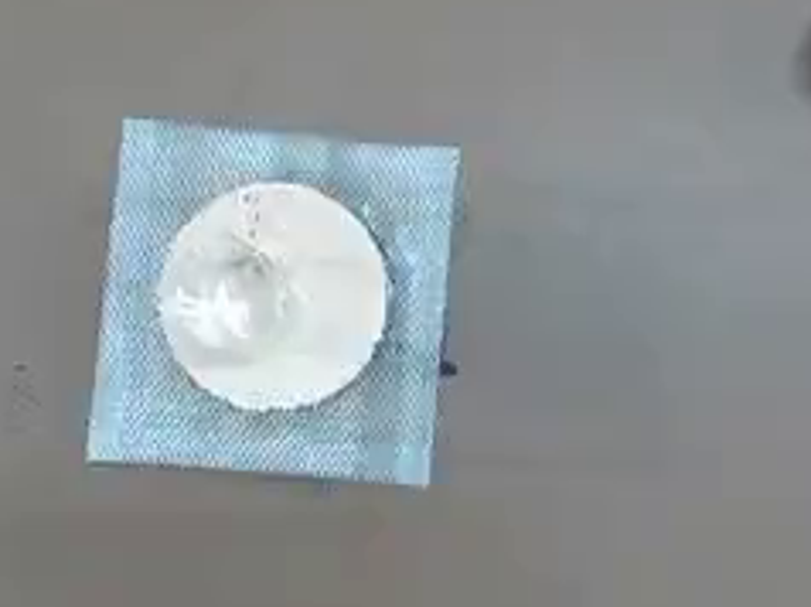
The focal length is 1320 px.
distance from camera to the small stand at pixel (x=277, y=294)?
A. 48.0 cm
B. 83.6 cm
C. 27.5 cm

A. 48.0 cm

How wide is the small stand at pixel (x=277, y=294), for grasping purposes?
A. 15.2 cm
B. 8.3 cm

B. 8.3 cm

